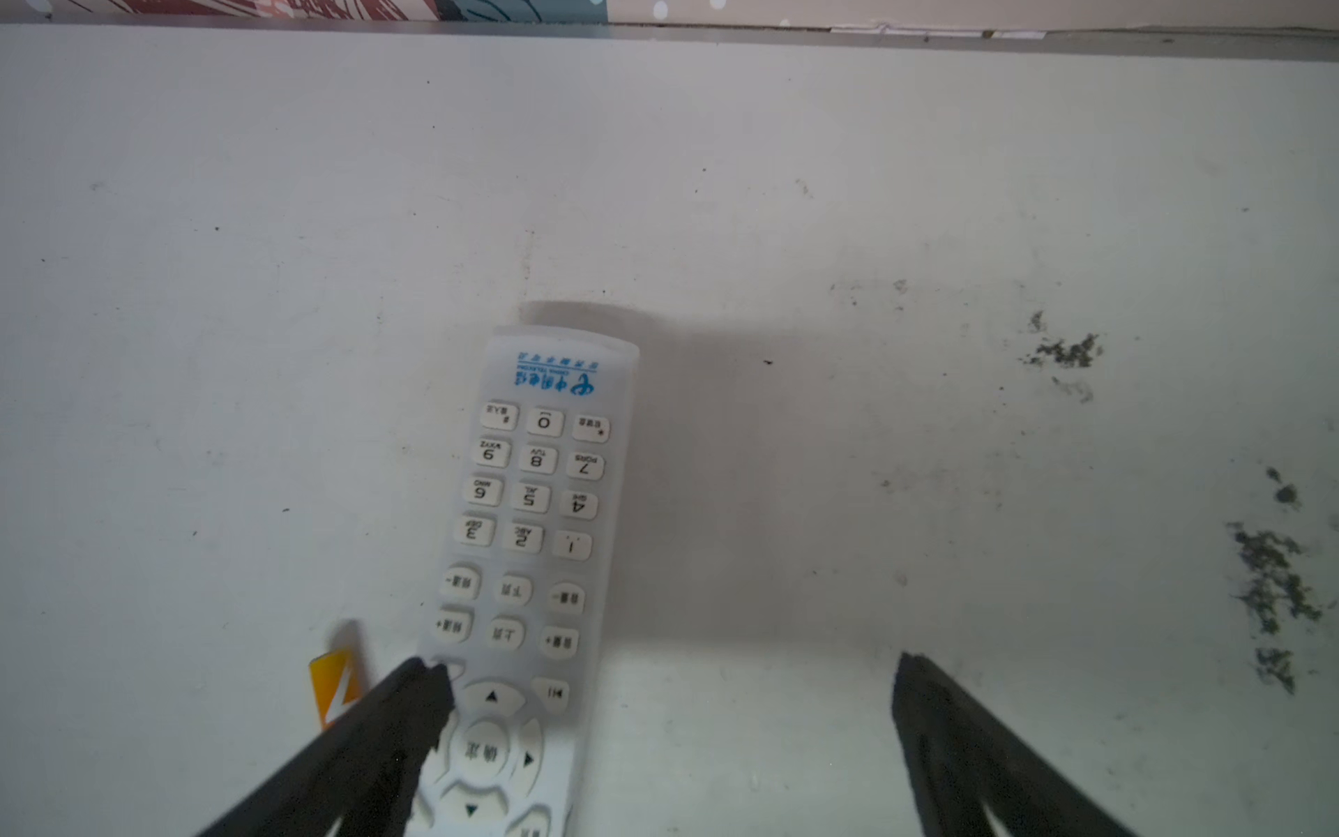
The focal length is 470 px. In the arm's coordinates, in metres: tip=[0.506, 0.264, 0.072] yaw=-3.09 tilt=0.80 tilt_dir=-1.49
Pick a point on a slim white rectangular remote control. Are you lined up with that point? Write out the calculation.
Slim white rectangular remote control: at (518, 608)
Spot straight below the gripper: (668, 645)
Offset right in the image ≈ -0.041 m
Offset up in the image ≈ 0.011 m
Image right, in the arm's axes = (cos(yaw), sin(yaw)) = (cos(-3.09), sin(-3.09)) = (-0.999, -0.052)
Image up, in the arm's axes = (-sin(yaw), cos(yaw)) = (0.052, -0.999)
Move = offset right · image right + offset up · image up = -0.041 · (-0.999, -0.052) + 0.011 · (0.052, -0.999) = (0.042, -0.009) m
Target = tip + move = (0.506, 0.264) + (0.042, -0.009) = (0.548, 0.255) m
Distance to move = √(0.042² + (-0.009)²) = 0.043 m
Lined up (within 0.02 m)? 0.043 ≥ 0.02, so no
